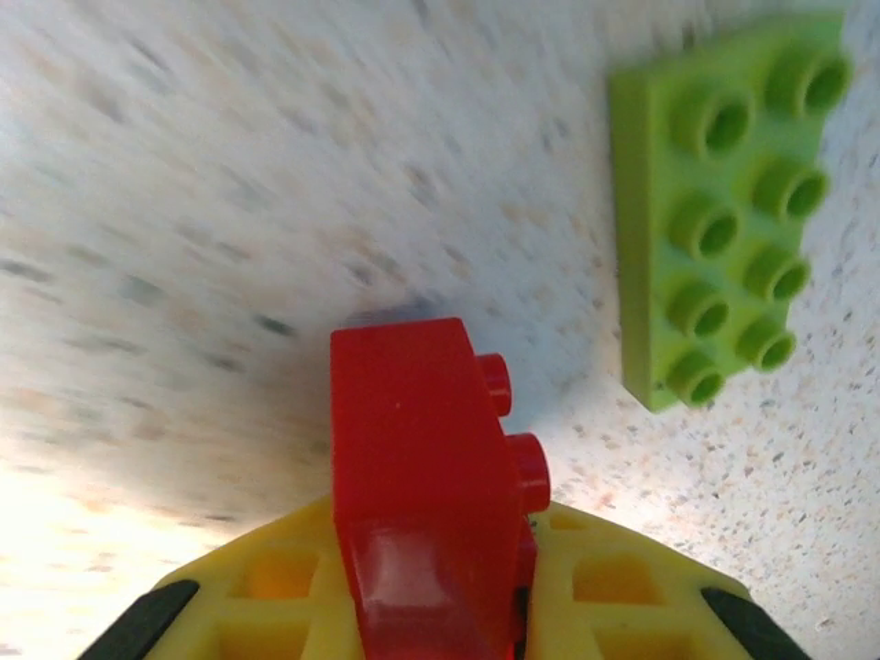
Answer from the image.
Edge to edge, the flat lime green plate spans 31 millimetres.
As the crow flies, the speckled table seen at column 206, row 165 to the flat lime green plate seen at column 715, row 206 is 69 millimetres.
